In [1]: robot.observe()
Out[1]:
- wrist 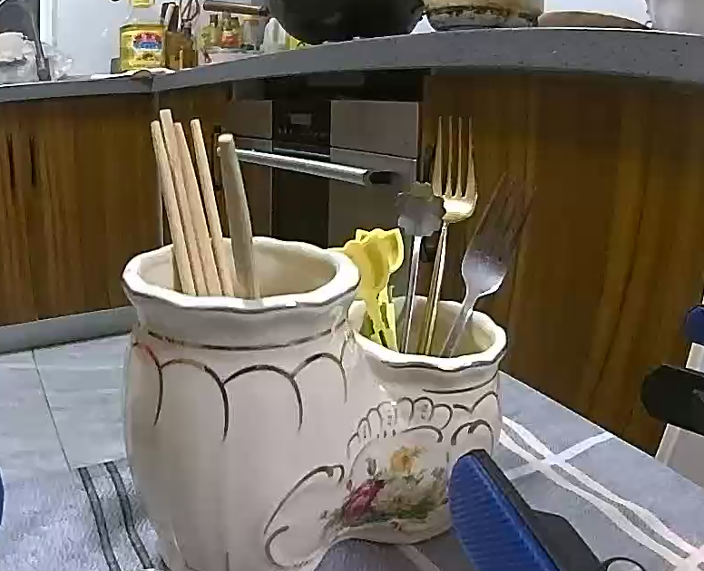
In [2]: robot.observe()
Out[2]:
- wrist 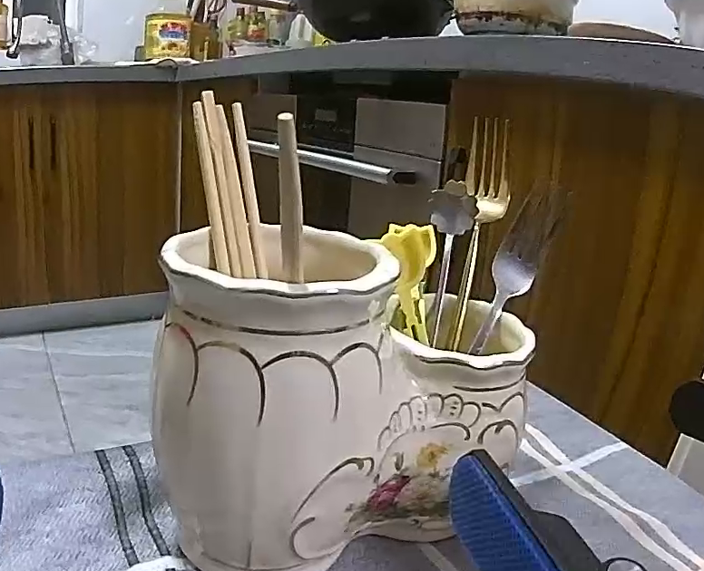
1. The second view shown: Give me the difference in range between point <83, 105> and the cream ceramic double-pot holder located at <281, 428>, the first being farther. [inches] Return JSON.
{"result_in": 46.1}
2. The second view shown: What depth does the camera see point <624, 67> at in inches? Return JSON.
{"result_in": 17.9}
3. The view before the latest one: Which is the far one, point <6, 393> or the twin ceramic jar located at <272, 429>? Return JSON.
{"result": "point <6, 393>"}
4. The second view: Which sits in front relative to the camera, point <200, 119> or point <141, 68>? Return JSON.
{"result": "point <200, 119>"}
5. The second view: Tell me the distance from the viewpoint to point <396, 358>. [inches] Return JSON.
{"result_in": 8.1}
